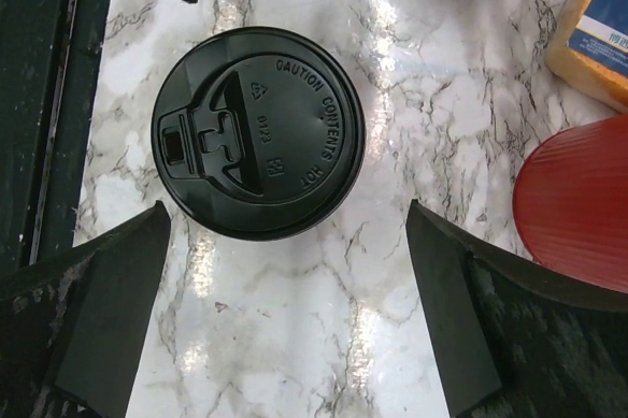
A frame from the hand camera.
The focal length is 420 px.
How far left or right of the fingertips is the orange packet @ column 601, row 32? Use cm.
right 18.7 cm
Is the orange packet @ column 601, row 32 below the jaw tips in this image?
no
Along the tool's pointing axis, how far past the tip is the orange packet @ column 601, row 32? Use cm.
approx. 14.0 cm
